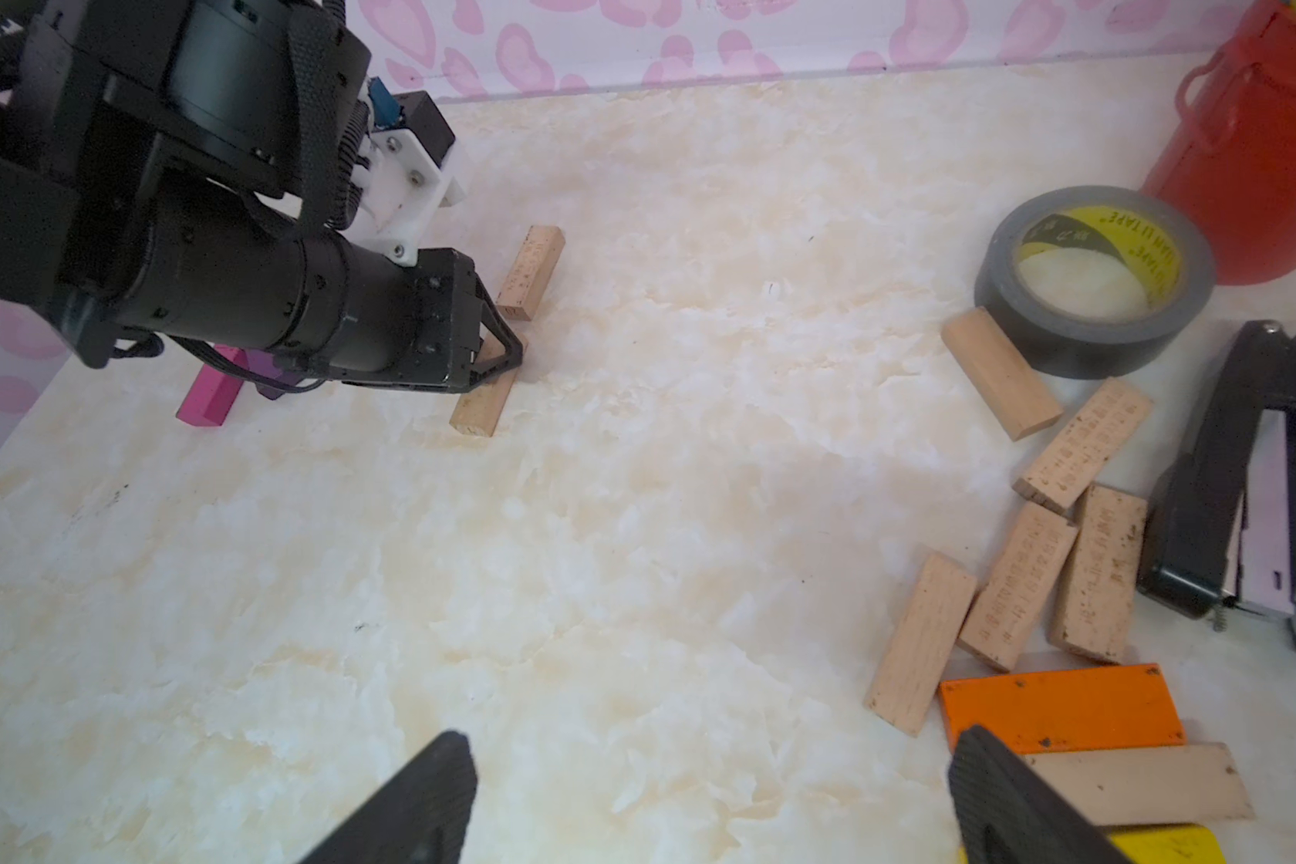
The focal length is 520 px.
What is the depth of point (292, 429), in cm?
39.3
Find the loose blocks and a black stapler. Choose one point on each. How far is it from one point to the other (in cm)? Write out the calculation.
Loose blocks: pixel (1017, 585), depth ≈ 24.6 cm
Black stapler: pixel (1280, 497), depth ≈ 22.9 cm
Difference in the image plane ≈ 11.4 cm
Depth difference = 24.6 - 22.9 = 1.7 cm
Distance = sqrt(difference in the image plane^2 + depth difference^2) = sqrt(11.4^2 + 1.7^2) = 11.5 cm
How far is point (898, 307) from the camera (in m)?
0.334
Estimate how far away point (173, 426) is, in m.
0.419
